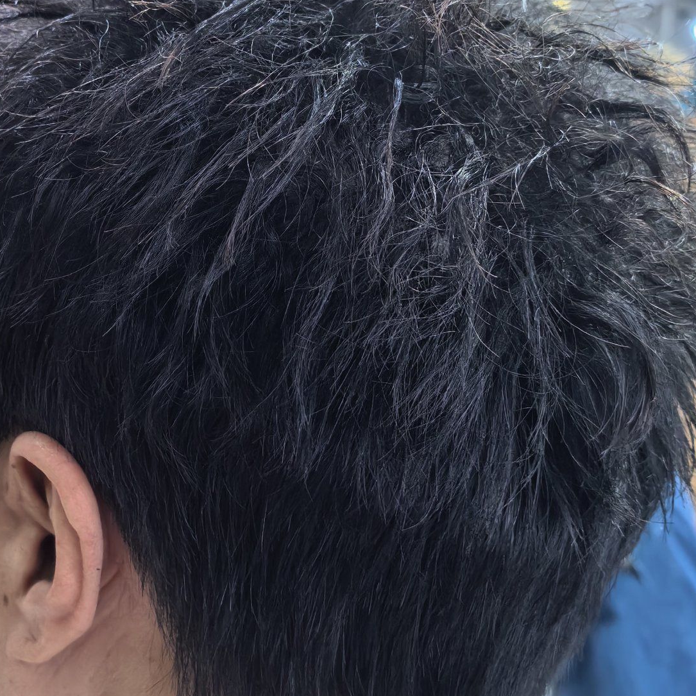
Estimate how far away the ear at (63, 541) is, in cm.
36.2
